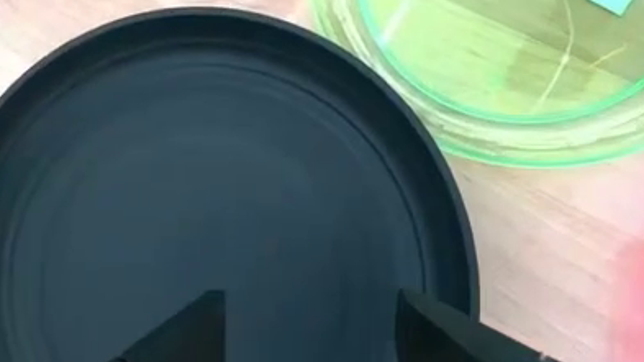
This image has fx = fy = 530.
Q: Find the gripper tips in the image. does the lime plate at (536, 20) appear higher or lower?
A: higher
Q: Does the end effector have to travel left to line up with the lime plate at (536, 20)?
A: no
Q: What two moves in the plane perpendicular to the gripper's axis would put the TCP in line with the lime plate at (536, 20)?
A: right: 8.7cm; up: 5.6cm
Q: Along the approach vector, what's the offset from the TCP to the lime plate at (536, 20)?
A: 10.2cm
